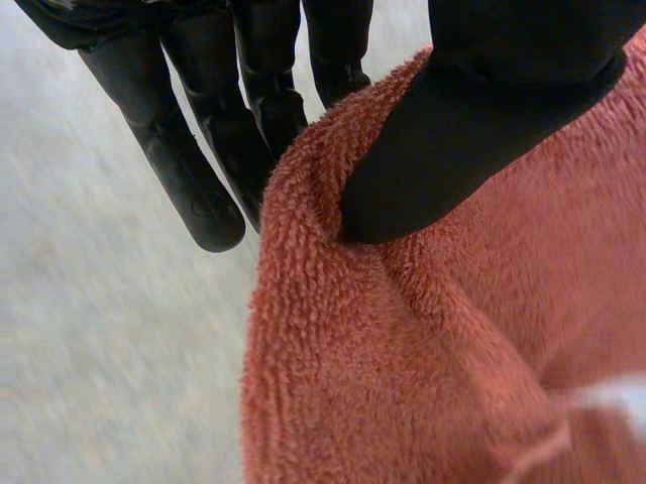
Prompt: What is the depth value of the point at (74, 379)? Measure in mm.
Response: 502mm

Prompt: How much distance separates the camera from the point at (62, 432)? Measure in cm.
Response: 48.9cm

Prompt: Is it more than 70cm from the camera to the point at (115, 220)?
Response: no

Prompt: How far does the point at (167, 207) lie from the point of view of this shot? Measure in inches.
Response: 22.6in

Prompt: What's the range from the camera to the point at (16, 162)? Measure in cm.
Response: 51.8cm

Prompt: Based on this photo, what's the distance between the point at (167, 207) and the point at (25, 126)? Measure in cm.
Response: 20.7cm

